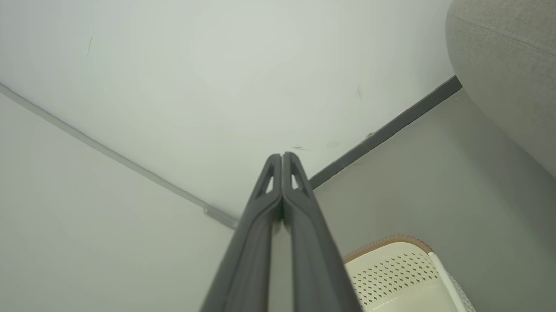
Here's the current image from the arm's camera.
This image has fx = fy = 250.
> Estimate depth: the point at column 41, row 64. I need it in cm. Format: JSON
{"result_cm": 74.8}
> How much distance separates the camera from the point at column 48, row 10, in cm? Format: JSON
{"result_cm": 64.7}
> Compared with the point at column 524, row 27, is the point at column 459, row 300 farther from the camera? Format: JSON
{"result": true}
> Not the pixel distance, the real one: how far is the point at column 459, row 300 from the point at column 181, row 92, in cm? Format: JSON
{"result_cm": 83.1}
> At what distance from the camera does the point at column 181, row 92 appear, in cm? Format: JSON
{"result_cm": 80.3}
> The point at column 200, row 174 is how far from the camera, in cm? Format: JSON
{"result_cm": 102.8}
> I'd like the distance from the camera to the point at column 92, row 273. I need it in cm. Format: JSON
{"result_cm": 70.4}
